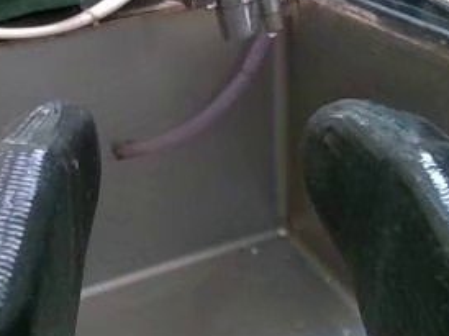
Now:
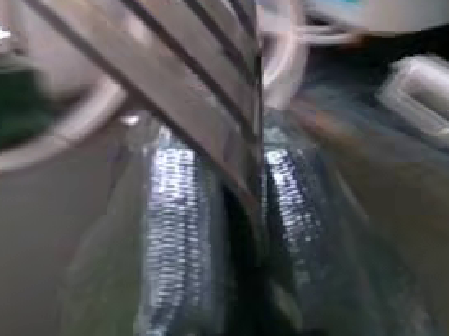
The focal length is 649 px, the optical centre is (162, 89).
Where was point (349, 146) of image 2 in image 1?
[379, 35]
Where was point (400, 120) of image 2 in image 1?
[432, 7]
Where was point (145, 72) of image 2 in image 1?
moved
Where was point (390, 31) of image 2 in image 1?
out of view
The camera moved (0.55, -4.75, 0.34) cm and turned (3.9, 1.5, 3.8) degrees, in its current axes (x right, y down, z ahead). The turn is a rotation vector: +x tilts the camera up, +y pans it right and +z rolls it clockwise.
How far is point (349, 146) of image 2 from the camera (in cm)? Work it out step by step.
Same point in image 1: (379, 35)
Lens distortion: small
Corrected for the turn = (379, 35) rotated by (-3.9, -1.5, -3.8) degrees = (357, 66)
Shift in y = 66 - 146 = -80 px
Pixels from centre = 66 - 89 = -23 px
Depth = (focal length * move down - pixels from centre * move ahead) / shift = (649 * (-4.75) - (-23) * 0.34) / (-80) = (-3082.75 - (-7.82)) / (-80) = -3074.93 / (-80) = 38.4 cm
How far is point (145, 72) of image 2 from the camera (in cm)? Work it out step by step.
Same point in image 1: it moved, so can't triangulate
Depth by eye ≈ 6.6 cm
